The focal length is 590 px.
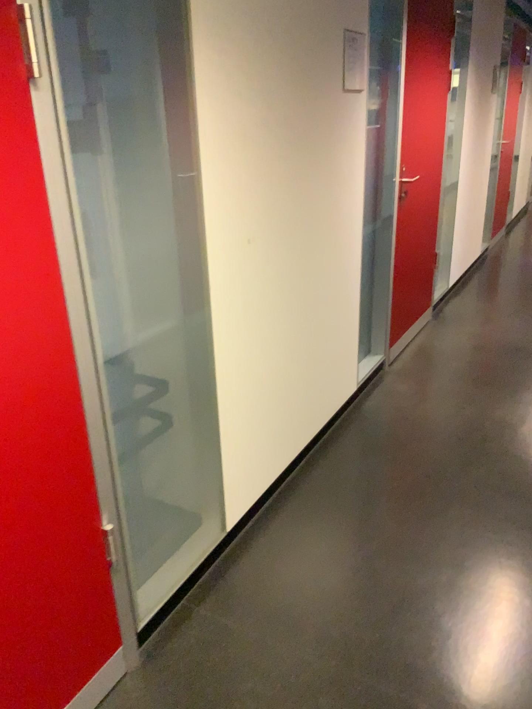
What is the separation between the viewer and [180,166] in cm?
163

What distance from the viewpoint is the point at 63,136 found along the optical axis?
1.19 m

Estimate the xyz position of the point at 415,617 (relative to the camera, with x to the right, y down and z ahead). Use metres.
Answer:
(0.45, 0.82, 1.78)

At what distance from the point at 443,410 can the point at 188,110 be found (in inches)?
80.2

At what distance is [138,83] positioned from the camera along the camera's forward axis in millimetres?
1357

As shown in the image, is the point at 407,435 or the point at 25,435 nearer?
the point at 25,435

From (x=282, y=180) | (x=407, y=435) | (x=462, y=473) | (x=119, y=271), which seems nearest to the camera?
(x=119, y=271)

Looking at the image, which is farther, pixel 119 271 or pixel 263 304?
pixel 263 304

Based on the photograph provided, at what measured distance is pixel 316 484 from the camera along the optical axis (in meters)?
2.44

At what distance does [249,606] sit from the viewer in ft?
6.06

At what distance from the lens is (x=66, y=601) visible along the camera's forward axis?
4.57 ft

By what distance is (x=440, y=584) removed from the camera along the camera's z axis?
1905 mm

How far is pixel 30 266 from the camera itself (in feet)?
3.80

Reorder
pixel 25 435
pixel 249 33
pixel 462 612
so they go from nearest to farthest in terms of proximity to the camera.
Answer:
pixel 25 435 < pixel 249 33 < pixel 462 612

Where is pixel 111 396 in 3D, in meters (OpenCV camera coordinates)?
(-0.37, 0.12, 1.42)

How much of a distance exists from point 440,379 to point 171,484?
2.04 metres

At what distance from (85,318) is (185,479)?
690 mm

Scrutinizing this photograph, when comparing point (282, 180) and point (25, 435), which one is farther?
point (282, 180)

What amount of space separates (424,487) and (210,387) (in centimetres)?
107

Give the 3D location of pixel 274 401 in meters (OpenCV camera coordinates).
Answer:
(0.04, 0.21, 2.23)

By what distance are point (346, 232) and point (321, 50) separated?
757mm

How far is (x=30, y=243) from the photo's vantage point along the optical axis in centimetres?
115

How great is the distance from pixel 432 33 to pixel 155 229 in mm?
2570
